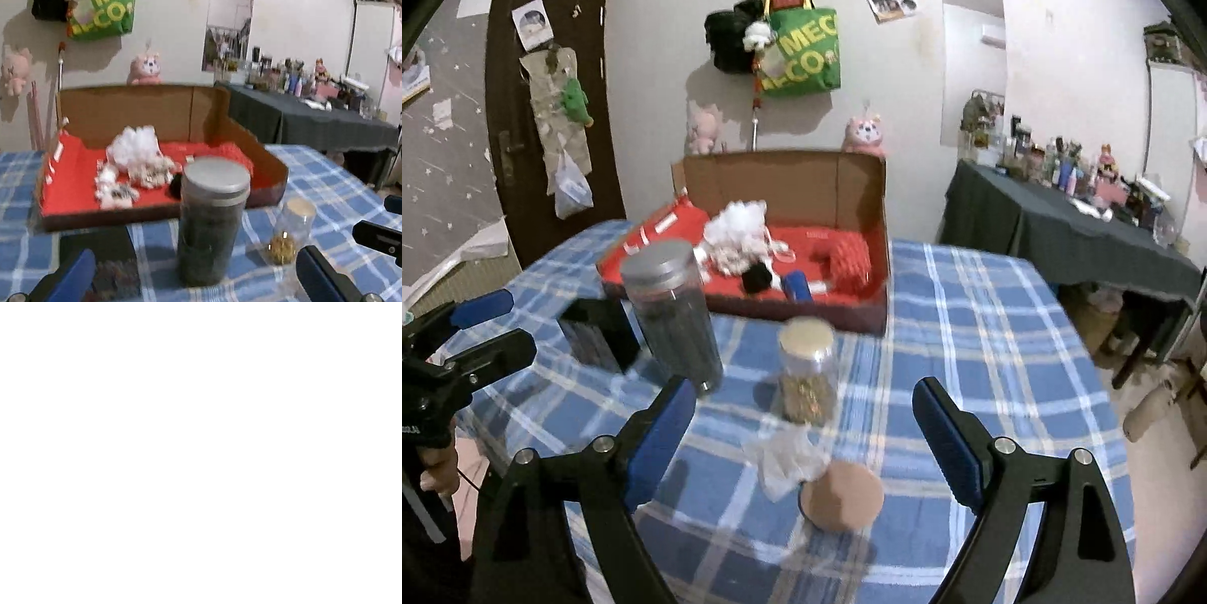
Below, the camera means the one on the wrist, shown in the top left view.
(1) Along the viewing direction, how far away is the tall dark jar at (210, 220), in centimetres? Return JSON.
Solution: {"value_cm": 19.7}
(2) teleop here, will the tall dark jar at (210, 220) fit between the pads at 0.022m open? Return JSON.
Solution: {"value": false}
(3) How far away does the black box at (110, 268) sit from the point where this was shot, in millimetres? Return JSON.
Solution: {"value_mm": 189}
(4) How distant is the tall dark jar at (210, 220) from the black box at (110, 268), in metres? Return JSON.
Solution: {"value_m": 0.094}
